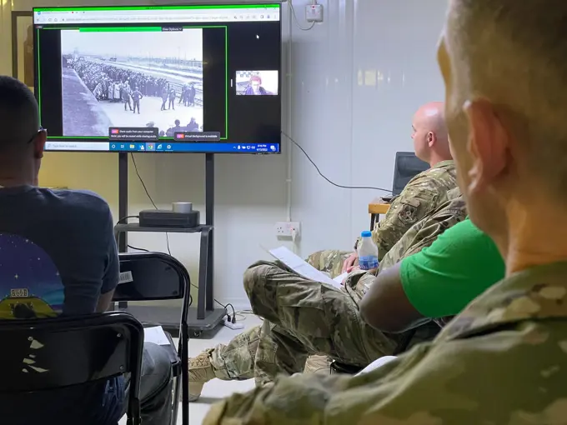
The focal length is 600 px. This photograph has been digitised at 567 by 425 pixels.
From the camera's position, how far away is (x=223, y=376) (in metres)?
2.22

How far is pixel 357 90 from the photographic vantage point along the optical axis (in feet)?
11.9

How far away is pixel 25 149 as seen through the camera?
1.25 m

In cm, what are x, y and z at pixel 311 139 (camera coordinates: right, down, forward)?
(17, -45, 366)

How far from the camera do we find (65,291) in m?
1.19

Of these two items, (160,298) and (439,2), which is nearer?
(160,298)

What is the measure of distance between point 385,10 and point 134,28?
1.47 m

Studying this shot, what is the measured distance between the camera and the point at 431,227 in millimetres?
1493

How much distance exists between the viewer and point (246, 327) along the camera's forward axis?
3379 mm

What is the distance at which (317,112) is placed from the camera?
3641 millimetres

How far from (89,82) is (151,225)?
3.01ft

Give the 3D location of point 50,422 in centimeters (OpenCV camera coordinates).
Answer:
(-45, 41, 116)

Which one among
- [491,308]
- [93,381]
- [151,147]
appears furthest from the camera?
[151,147]

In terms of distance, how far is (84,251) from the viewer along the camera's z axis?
47.3 inches

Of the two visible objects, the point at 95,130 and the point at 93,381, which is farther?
the point at 95,130

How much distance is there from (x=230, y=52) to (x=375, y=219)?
123 cm

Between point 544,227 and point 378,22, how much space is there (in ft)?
10.9

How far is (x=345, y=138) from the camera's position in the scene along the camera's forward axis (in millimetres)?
3650

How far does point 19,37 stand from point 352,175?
7.36 feet

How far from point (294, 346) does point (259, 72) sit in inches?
76.6

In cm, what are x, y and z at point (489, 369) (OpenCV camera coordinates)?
(14, 11, 41)

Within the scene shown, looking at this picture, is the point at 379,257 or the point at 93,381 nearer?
the point at 93,381

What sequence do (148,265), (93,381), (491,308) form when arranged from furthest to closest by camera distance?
(148,265), (93,381), (491,308)
